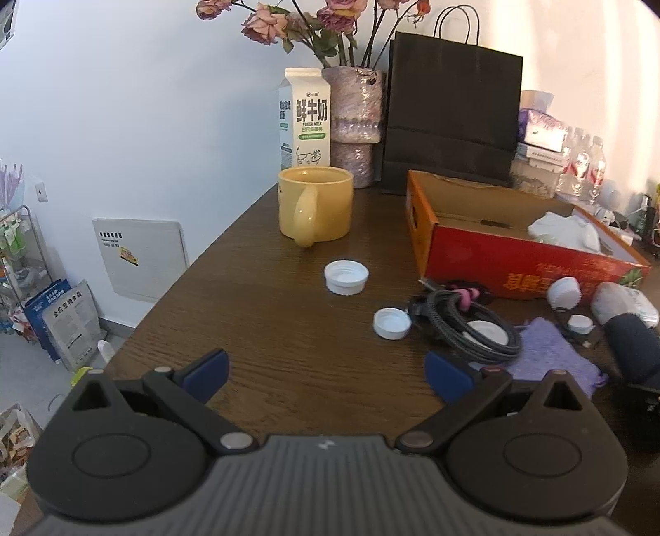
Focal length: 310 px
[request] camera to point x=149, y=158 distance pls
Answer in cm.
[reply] Approx. 74.2 cm
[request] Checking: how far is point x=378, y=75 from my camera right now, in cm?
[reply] Approx. 48.2 cm
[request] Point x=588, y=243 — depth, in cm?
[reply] Approx. 27.4 cm
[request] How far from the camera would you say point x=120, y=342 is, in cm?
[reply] Approx. 117.6 cm
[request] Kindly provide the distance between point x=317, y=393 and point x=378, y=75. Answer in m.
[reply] Approx. 0.545 m
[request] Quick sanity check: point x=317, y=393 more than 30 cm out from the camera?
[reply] No
